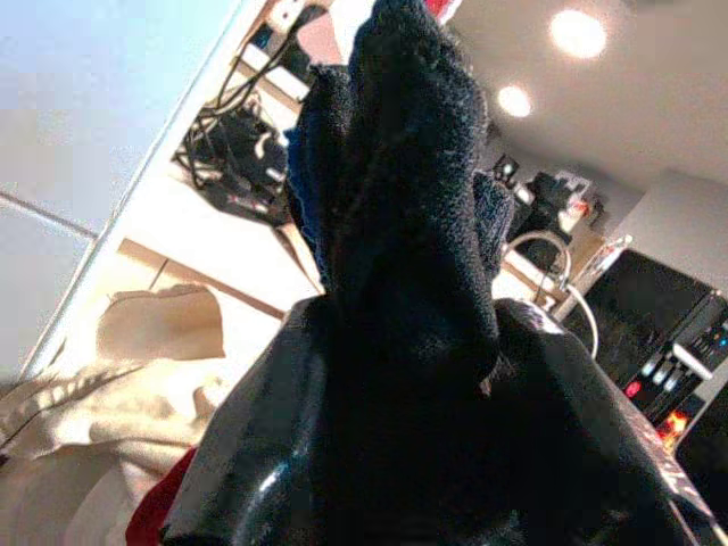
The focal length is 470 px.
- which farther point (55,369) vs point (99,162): point (55,369)
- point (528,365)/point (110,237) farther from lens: point (110,237)
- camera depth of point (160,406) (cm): 28
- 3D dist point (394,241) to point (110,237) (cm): 25
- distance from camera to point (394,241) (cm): 7
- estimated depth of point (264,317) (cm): 42
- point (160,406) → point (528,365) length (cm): 26
